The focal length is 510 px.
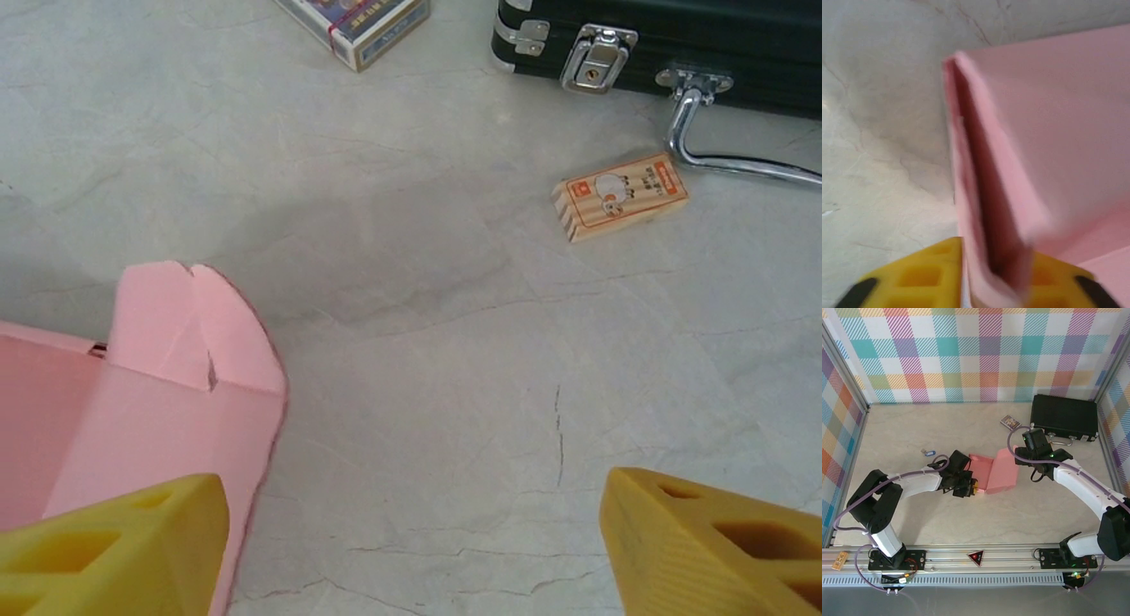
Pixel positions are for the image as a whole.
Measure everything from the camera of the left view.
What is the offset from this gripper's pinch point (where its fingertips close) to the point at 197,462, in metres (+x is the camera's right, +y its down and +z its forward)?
(-0.089, 0.030, 0.119)

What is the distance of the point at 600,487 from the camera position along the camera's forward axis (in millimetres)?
229

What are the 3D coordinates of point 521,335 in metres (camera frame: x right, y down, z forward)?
(0.057, 0.013, 0.247)

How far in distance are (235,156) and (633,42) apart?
208mm

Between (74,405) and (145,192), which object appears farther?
(145,192)

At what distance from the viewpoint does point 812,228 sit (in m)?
0.258

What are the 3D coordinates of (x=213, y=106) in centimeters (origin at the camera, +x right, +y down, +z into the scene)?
(-10.9, -11.5, 28.3)

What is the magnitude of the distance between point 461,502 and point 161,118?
0.260 m

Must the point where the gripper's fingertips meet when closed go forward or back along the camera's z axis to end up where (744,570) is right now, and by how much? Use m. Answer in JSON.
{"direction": "back", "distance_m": 0.035}

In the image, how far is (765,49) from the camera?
232 millimetres

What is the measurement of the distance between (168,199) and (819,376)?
0.339m

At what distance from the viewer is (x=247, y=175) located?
0.891 ft

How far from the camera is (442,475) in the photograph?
23.1 centimetres

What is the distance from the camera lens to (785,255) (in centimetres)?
25.5

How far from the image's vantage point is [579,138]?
27.3 centimetres

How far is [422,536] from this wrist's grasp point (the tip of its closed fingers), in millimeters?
148

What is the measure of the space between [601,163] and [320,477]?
0.217 meters

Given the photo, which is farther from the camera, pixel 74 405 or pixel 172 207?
pixel 172 207

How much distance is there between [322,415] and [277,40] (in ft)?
0.715

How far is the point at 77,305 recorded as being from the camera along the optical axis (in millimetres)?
255

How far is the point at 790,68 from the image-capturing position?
239 millimetres

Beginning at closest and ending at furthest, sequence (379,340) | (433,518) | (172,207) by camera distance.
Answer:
(433,518), (379,340), (172,207)

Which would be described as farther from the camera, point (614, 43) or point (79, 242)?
point (79, 242)

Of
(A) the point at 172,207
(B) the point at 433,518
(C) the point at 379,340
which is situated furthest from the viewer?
(A) the point at 172,207

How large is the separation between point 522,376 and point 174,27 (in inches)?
11.19

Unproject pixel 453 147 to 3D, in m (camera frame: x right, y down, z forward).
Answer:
(0.026, -0.088, 0.273)

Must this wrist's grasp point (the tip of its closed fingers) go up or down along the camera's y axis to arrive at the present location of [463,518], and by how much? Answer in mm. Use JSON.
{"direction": "down", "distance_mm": 59}
